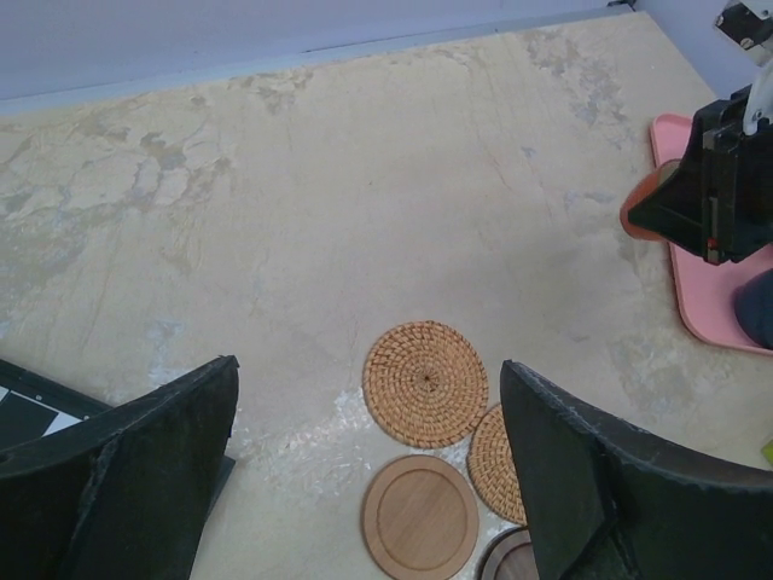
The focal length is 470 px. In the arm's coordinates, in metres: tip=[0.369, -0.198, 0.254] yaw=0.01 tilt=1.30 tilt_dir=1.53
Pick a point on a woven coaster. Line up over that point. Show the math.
Woven coaster: at (425, 386)
Where the gripper would land: (325, 460)
Error right in the picture ≈ 0.080 m
Error up in the picture ≈ 0.060 m
Picture right, in the arm's axes = (cos(yaw), sin(yaw)) = (cos(0.01), sin(0.01)) = (1.000, 0.010)
Picture up, in the arm's axes = (-sin(yaw), cos(yaw)) = (-0.010, 1.000)
Move = error right × picture right + error up × picture up = 0.080 × (1.000, 0.010) + 0.060 × (-0.010, 1.000) = (0.079, 0.061) m
Goal = tip + move = (0.369, -0.198) + (0.079, 0.061) = (0.448, -0.137) m
Distance to move = √(0.079² + 0.061²) = 0.100 m
Lined up already (within 0.02 m)? 0.100 ≥ 0.02, so no
